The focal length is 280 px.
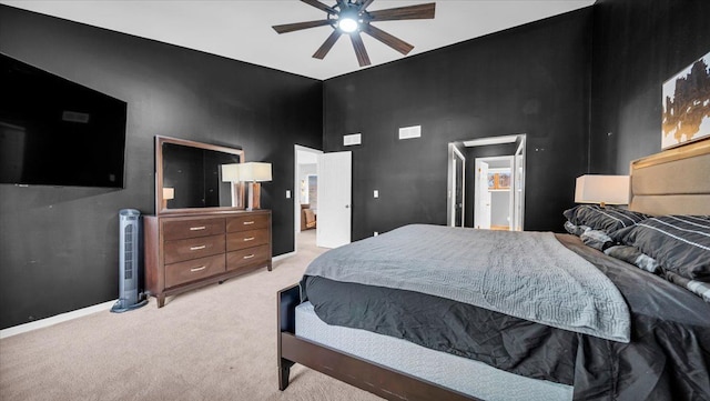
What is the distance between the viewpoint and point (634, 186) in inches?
92.8

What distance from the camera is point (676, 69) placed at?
187 centimetres

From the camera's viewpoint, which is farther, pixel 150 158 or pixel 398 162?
pixel 398 162

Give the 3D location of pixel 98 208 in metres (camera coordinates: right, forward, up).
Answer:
(-2.43, 2.61, -0.07)

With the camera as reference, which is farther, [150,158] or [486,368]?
[150,158]

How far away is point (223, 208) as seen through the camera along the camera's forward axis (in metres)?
3.65

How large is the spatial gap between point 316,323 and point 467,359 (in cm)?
76

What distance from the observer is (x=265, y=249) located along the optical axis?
148 inches

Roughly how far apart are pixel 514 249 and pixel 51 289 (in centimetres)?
370

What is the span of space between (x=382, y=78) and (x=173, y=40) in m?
3.02

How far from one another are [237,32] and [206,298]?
3.08 meters

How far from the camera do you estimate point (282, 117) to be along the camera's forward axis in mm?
4547

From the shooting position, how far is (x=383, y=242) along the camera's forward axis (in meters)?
1.92

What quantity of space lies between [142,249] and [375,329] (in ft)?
8.92

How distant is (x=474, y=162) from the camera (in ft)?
21.0

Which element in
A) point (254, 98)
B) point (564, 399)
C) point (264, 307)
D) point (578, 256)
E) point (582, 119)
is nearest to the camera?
point (564, 399)

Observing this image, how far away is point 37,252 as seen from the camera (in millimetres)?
2295

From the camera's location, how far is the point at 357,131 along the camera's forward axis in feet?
16.5

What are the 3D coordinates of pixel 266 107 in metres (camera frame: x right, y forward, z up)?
(-1.38, 4.30, 1.45)

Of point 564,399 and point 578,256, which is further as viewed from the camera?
point 578,256

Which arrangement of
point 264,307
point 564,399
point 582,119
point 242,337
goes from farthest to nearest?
point 582,119 → point 264,307 → point 242,337 → point 564,399

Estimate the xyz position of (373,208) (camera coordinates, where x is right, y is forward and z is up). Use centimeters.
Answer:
(33, 491, -14)

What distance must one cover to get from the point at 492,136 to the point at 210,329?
13.2 feet
